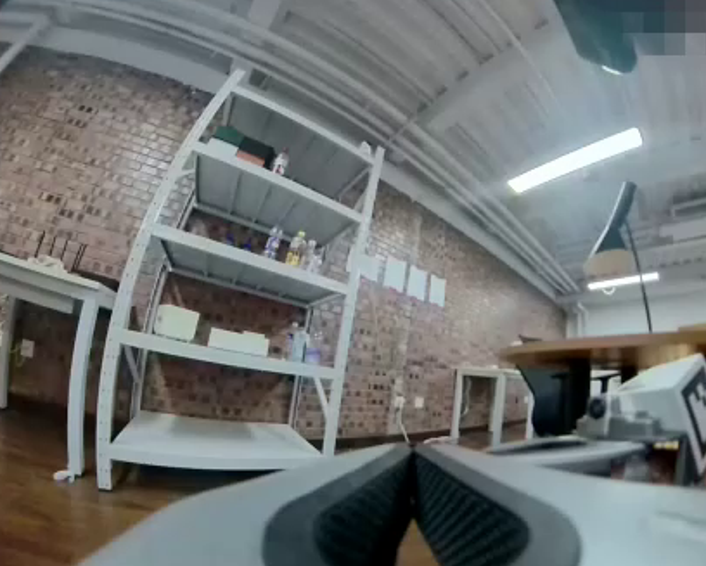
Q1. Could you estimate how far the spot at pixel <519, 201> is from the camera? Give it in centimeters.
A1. approx. 267.3 cm

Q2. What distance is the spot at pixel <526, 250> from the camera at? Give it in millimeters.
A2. approx. 2873 mm

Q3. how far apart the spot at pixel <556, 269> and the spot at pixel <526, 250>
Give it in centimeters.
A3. approx. 87.5 cm

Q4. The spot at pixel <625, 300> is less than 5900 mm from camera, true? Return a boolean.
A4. true

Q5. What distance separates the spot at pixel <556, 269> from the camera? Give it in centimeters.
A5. approx. 317.7 cm

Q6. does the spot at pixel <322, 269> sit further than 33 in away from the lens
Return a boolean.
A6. true

